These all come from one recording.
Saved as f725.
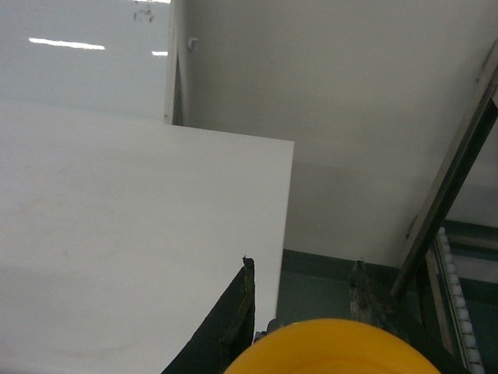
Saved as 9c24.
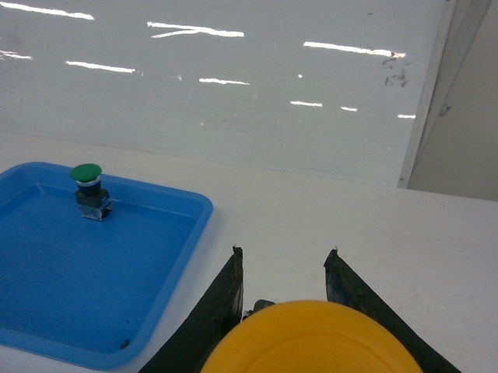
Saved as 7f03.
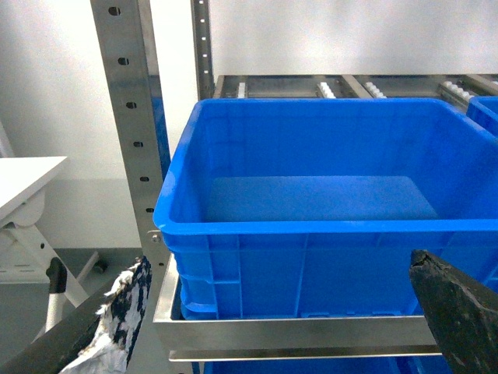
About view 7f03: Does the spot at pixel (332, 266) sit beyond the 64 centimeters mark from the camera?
no
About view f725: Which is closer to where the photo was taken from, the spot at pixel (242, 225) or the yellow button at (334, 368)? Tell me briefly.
Looks like the yellow button at (334, 368).
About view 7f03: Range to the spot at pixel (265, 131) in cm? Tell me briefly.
That's 55.8 centimeters.
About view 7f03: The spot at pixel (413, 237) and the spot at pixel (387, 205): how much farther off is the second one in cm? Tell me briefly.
I'd say 26.8 centimeters.
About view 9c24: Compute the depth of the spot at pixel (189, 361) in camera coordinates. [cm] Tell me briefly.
The depth is 6.0 centimeters.
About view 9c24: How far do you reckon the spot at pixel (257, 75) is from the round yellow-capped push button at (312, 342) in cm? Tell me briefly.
Estimated: 56.5 centimeters.
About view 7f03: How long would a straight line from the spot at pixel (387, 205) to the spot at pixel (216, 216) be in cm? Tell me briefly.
I'd say 30.1 centimeters.
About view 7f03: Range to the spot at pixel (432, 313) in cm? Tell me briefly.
It's roughly 9.1 centimeters from the lens.
